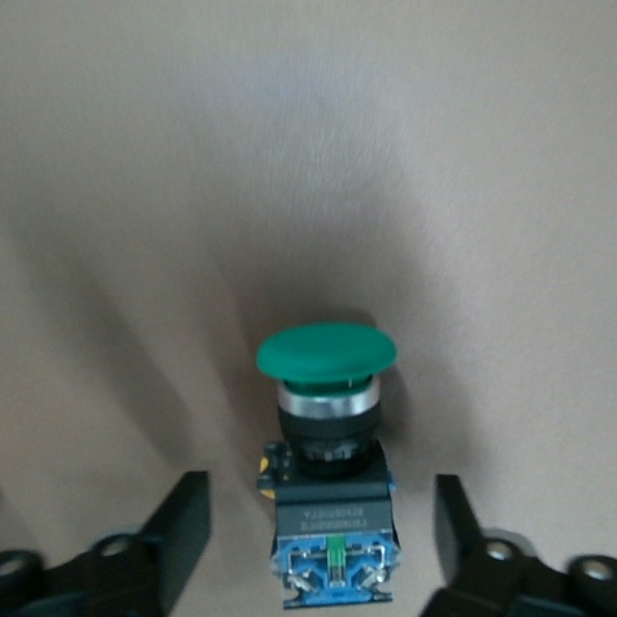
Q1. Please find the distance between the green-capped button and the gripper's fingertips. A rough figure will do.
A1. About 2 inches

